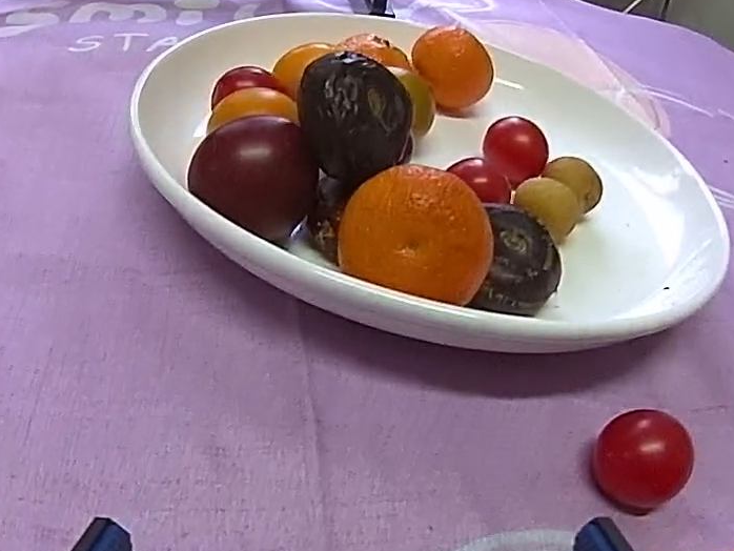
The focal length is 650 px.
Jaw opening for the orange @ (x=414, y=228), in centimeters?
About 4.2 centimeters
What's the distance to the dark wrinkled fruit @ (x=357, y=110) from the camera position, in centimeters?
About 18.4 centimeters
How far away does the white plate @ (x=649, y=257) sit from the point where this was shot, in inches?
About 10.0 inches
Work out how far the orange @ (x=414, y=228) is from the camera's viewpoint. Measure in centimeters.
About 16.9 centimeters
